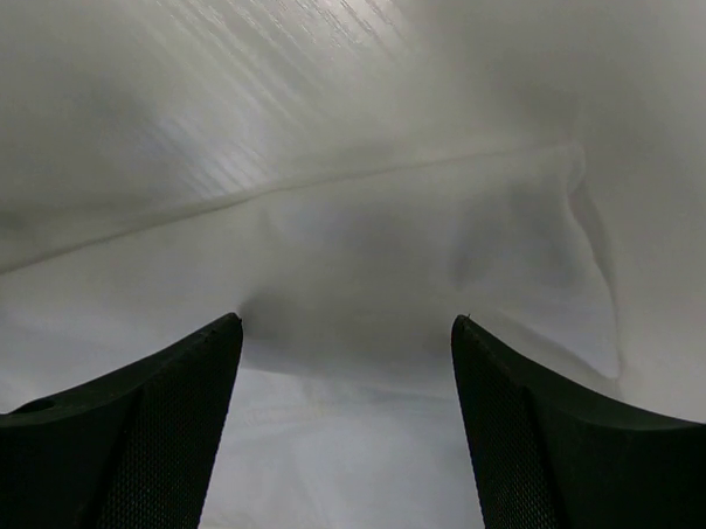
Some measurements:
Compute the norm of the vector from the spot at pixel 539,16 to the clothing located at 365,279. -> Roughly 3.8 in
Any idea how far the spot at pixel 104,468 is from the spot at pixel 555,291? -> Roughly 5.7 in
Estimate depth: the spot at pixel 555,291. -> Roughly 6.3 in
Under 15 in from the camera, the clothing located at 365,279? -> Yes
